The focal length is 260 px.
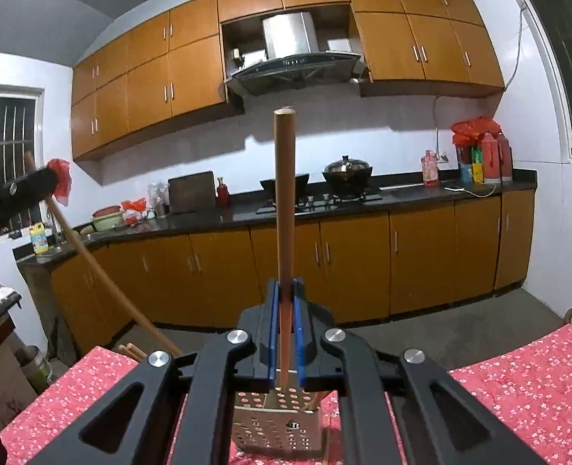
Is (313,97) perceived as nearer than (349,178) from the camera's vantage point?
No

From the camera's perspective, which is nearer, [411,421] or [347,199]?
[411,421]

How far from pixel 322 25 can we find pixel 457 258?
1865 mm

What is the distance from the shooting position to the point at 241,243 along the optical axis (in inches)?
54.90

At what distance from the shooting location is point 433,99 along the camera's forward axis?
60.40 inches

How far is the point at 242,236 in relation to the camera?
1.384 metres

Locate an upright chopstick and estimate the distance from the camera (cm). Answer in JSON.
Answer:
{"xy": [285, 202], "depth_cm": 8.9}

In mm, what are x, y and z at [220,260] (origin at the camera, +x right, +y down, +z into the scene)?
(-380, 163, 1439)

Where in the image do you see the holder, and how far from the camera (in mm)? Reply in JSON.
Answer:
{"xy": [279, 426], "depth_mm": 230}

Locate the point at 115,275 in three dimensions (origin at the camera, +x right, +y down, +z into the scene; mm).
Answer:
(-1274, 333, 1586)

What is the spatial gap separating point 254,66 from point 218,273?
1.239 meters

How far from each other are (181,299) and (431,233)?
5.232 ft

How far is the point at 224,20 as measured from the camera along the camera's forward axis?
1.240 m

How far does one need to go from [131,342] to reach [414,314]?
1.965m

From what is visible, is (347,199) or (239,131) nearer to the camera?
(347,199)

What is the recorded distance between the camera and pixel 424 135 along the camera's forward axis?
1.615 m

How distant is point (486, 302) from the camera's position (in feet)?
4.254

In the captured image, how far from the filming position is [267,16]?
124.7cm

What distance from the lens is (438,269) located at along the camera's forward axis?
1302mm
